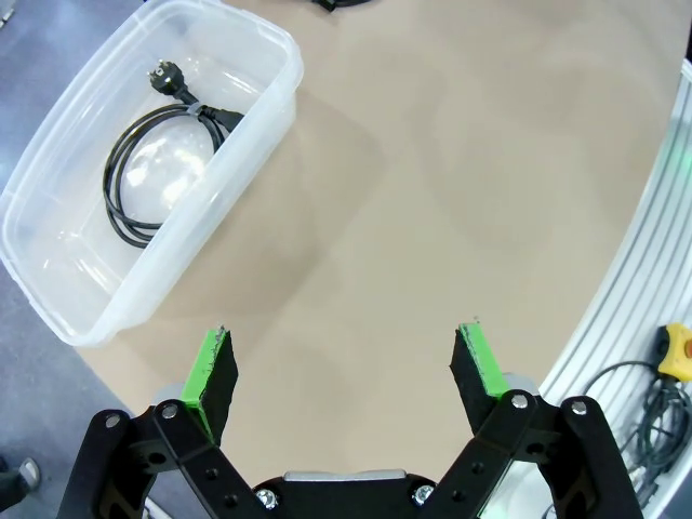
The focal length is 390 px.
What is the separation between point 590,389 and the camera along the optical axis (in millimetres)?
499

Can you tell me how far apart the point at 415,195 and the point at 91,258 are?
369 mm

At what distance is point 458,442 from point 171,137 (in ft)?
1.486

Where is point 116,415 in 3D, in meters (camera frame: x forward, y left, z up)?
(0.091, 0.064, -0.042)

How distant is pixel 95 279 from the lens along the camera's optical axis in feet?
1.245

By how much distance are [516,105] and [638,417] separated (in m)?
0.536

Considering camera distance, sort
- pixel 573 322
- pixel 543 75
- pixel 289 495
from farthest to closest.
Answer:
1. pixel 543 75
2. pixel 573 322
3. pixel 289 495

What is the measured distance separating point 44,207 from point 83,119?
0.357 feet

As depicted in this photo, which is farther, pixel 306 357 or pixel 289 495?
pixel 306 357

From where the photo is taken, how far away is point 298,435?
0.373 meters

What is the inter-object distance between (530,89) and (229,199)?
0.366 meters

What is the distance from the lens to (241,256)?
0.393 meters

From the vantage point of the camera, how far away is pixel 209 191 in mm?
297

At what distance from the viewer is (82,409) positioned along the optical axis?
126.7 centimetres

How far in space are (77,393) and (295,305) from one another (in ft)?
4.762

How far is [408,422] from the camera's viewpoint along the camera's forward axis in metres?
0.370

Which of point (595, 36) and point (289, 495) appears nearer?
point (289, 495)

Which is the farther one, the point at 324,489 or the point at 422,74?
the point at 422,74

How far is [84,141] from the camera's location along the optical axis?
357 mm

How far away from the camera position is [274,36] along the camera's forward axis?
297 millimetres

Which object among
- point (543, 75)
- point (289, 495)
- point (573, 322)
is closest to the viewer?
point (289, 495)

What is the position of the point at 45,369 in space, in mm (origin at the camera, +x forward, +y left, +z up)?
(1289, 1284, -444)

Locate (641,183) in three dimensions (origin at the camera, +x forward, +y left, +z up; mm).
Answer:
(383, -370, 103)
